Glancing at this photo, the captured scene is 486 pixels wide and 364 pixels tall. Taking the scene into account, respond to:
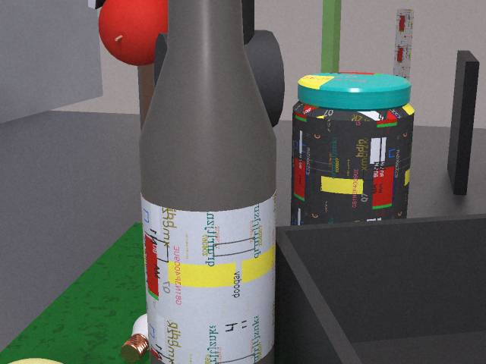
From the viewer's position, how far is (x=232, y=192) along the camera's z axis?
0.274 m

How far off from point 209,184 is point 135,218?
2.765 m

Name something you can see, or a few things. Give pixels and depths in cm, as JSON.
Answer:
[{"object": "jar", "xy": [351, 148], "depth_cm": 43.9}]

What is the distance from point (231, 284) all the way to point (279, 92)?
12.1cm

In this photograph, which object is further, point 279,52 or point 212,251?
point 279,52

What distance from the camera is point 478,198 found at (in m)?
3.237

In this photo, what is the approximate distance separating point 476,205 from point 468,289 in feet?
9.558

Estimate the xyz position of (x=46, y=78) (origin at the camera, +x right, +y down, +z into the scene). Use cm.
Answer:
(-152.5, -80.5, 525.7)

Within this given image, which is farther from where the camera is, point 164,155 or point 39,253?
point 39,253

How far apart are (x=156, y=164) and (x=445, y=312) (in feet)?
0.690

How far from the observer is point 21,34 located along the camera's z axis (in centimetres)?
495.9

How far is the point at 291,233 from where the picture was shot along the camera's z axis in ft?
1.192

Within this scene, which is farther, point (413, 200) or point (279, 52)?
point (413, 200)

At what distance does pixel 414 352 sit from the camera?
1.246 feet

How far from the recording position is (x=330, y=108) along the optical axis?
0.440 metres

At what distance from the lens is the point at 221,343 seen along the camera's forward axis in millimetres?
292

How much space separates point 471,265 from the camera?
38.7 cm

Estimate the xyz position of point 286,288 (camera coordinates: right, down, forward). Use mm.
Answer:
(21, 52, 329)
